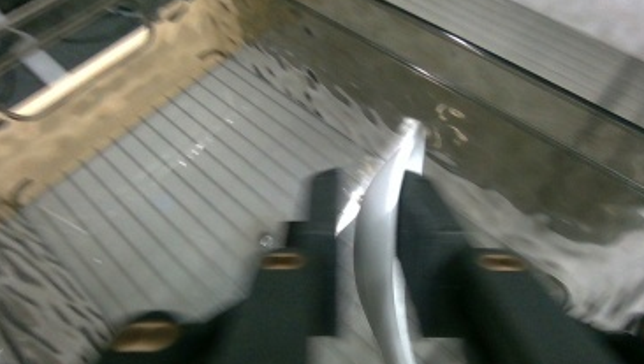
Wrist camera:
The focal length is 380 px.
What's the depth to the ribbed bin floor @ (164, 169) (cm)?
21.6
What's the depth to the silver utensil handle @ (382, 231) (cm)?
9.5
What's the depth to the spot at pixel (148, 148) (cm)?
22.3
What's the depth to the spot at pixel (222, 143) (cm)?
22.2
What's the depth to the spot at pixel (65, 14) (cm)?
18.6
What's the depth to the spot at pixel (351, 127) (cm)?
21.7
